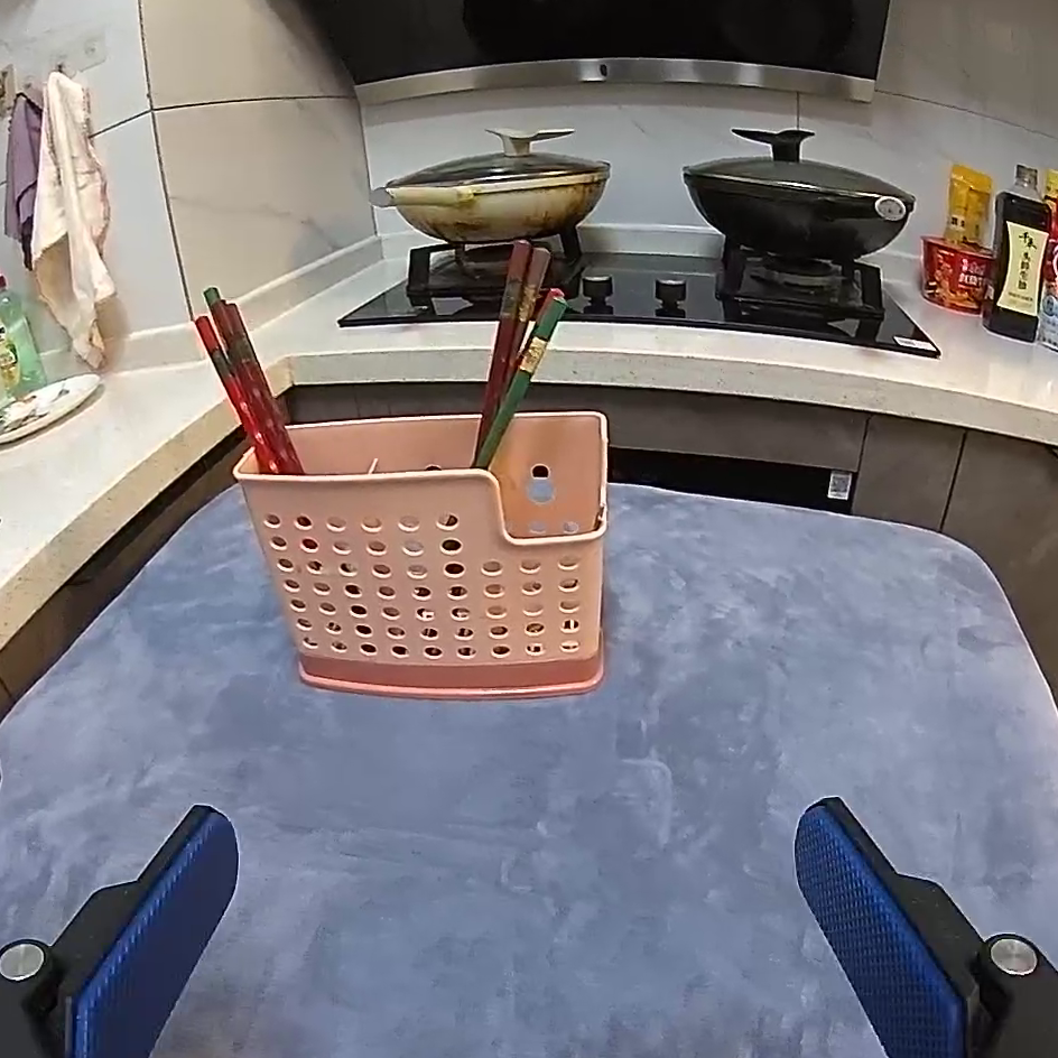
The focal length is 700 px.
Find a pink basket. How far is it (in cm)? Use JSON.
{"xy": [423, 572], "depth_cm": 35.2}
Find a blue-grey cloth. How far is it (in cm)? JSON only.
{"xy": [516, 1032], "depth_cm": 25.3}
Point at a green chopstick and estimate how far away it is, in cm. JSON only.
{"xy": [554, 308], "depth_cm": 30.8}
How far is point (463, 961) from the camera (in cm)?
28.0
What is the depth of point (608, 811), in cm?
33.8
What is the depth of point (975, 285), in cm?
82.3
